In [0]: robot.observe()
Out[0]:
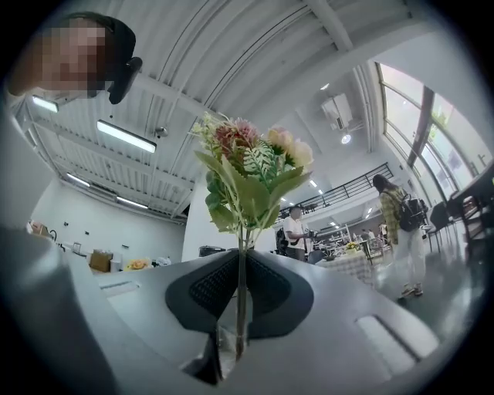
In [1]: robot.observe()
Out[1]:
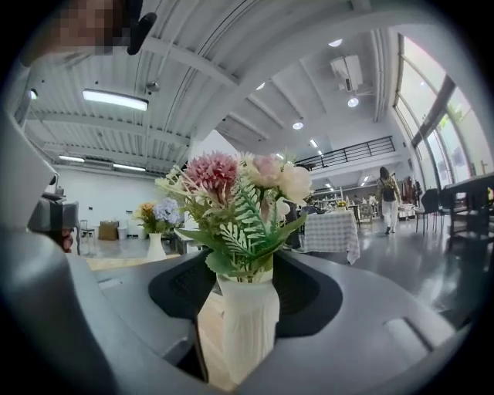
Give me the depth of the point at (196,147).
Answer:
7.7 ft
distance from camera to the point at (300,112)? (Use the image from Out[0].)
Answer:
12.9 ft
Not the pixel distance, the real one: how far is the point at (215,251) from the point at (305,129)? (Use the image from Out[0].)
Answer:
19.3 ft
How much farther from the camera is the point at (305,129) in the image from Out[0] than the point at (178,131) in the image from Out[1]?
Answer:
7.6 ft
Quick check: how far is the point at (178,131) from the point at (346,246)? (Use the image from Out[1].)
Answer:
12.2 ft
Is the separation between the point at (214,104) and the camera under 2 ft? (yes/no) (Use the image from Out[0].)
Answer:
No
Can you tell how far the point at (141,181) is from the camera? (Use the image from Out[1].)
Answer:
12.7 ft
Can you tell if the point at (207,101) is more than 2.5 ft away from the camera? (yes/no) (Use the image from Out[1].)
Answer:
Yes
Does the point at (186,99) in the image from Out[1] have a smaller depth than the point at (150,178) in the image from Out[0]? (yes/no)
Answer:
Yes
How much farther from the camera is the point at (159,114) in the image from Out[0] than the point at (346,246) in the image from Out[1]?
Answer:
0.9 ft
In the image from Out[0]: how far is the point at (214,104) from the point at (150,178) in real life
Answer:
8.8 ft
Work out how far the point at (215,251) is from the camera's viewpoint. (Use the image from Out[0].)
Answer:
7.5 ft
